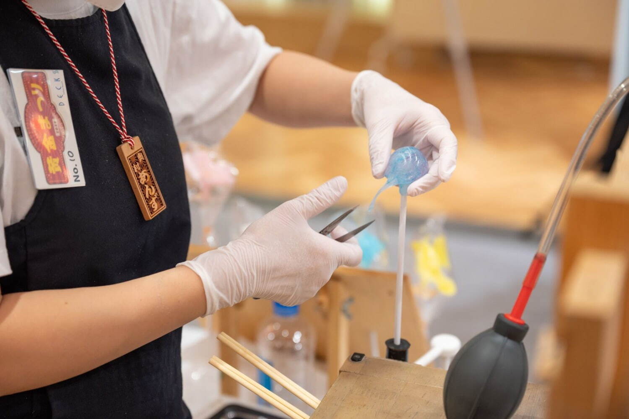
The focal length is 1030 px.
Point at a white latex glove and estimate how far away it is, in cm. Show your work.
Location: (277, 255)
Opposite edges: (206, 292), (341, 229)
Size in pixels = sqrt((341 - 206)^2 + (292 - 229)^2) = 149 px
Real size: about 15.2 cm
Depth = focal length * real size / size in pixels = 1030 * 15.2 / 149 = 105.1 cm
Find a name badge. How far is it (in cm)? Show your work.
Location: (47, 128)
Opposite edges: (32, 70), (63, 187)
Size in pixels = sqrt((63 - 32)^2 + (187 - 70)^2) = 121 px
Real size: about 11.5 cm
Depth = focal length * real size / size in pixels = 1030 * 11.5 / 121 = 97.9 cm
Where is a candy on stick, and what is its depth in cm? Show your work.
Location: (401, 177)
Opposite edges: (396, 358), (407, 147)
Size in pixels = sqrt((407 - 396)^2 + (358 - 147)^2) = 211 px
Real size: about 21.6 cm
Depth = focal length * real size / size in pixels = 1030 * 21.6 / 211 = 105.4 cm
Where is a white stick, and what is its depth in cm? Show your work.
Location: (401, 268)
Opposite edges: (397, 343), (403, 195)
Size in pixels = sqrt((403 - 397)^2 + (343 - 195)^2) = 148 px
Real size: about 15.2 cm
Depth = focal length * real size / size in pixels = 1030 * 15.2 / 148 = 105.8 cm
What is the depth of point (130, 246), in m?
1.04
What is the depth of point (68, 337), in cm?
94.5
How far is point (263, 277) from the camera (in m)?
1.04
